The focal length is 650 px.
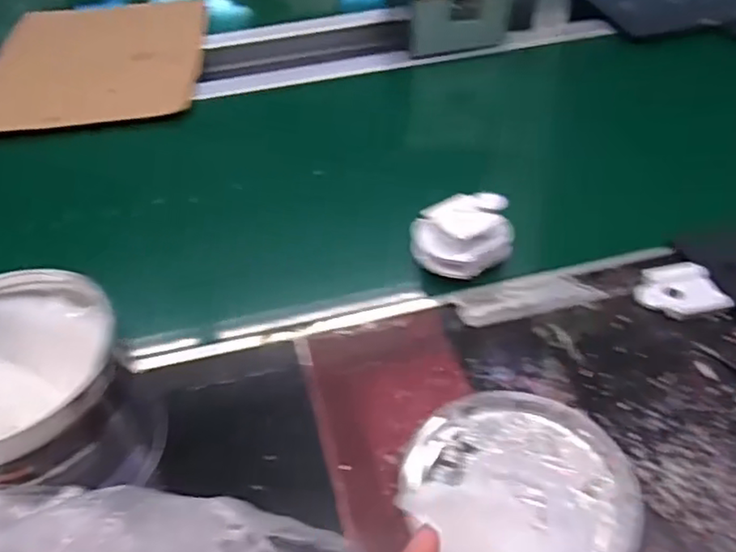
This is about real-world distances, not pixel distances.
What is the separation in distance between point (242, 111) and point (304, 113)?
8.1cm

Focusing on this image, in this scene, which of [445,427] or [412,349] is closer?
[445,427]

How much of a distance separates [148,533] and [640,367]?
327 mm

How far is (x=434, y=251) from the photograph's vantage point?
0.512 m

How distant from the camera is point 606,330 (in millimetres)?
468

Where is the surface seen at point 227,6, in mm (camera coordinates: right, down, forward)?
(-373, -720, 1731)

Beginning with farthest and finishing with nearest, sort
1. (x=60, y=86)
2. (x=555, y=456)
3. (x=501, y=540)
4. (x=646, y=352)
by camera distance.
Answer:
(x=60, y=86), (x=646, y=352), (x=555, y=456), (x=501, y=540)

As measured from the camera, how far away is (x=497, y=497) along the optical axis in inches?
14.25

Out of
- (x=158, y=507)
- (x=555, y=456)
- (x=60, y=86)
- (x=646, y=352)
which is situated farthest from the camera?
(x=60, y=86)

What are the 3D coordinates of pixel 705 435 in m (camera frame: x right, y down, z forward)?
(0.211, 0.100, 0.403)

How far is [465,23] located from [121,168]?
1.452 ft

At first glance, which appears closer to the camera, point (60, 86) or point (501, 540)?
point (501, 540)

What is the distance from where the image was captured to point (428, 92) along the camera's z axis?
87.4cm

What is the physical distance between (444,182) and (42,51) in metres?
0.609

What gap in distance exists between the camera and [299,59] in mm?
870

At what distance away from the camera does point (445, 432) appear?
1.353 feet

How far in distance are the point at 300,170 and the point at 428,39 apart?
22.9 centimetres

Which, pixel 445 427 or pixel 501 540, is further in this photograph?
pixel 445 427

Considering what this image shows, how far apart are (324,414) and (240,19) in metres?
1.587

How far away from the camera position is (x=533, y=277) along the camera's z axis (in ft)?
1.693

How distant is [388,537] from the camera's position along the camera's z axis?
36.0 cm

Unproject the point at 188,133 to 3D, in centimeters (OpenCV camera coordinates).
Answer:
(-21.0, -16.6, 75.5)

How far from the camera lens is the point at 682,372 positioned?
1.434ft
